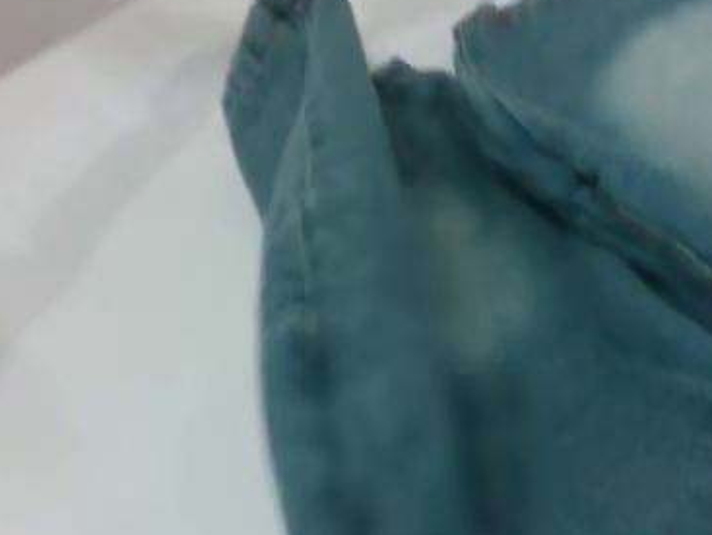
Report the depth value at point (94, 165).
=> 676 mm
how much deeper in the frame is point (204, 154) than point (429, 258)
=> 178 mm
What depth does the camera see point (80, 70) at?
=> 816 mm
Can you tell if point (94, 157) is closer to the camera than point (45, 411)? Answer yes or no.
=> no
Estimate the camera's range to point (707, 320).
=> 373 mm
